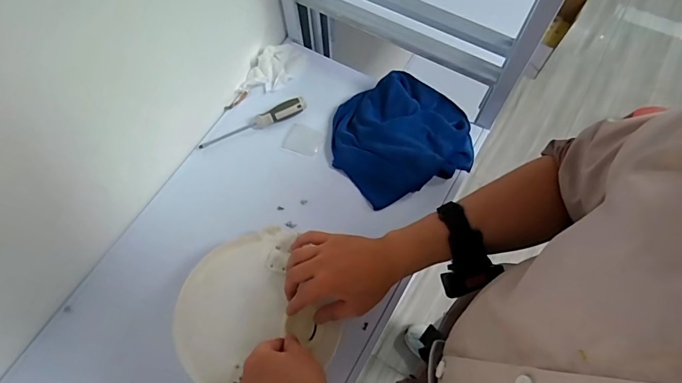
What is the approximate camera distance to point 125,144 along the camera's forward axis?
77.2cm

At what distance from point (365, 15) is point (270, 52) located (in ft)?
0.573

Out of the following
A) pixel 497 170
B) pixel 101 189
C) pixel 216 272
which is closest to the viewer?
pixel 216 272

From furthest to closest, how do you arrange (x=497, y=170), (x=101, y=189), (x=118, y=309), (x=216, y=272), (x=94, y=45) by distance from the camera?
(x=497, y=170) > (x=101, y=189) > (x=94, y=45) > (x=118, y=309) > (x=216, y=272)

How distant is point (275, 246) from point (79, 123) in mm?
460

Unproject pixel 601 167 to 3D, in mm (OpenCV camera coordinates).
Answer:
(240, -23, 373)

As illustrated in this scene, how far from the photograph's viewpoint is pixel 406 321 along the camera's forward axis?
1.444m

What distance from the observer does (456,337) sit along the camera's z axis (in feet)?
1.238

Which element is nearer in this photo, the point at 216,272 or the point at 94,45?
the point at 216,272

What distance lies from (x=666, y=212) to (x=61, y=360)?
0.683 m

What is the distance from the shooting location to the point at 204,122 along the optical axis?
81.6cm

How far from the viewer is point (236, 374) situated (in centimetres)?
49.4

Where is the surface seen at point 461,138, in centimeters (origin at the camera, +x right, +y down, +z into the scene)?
(18.6, -8.1, 62.4)

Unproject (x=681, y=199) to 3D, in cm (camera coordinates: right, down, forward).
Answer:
(20.2, 0.5, 24.0)

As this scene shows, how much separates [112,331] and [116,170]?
1.062ft

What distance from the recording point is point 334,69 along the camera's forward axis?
2.424 ft

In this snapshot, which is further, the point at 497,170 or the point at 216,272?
the point at 497,170

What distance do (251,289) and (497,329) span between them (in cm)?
33.9

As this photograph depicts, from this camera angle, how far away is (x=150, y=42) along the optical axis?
70.7cm

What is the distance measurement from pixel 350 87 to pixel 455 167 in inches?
9.11

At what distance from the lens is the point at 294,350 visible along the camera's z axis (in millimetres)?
448

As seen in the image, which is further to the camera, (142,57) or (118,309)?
(142,57)

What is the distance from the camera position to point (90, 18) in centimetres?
66.1
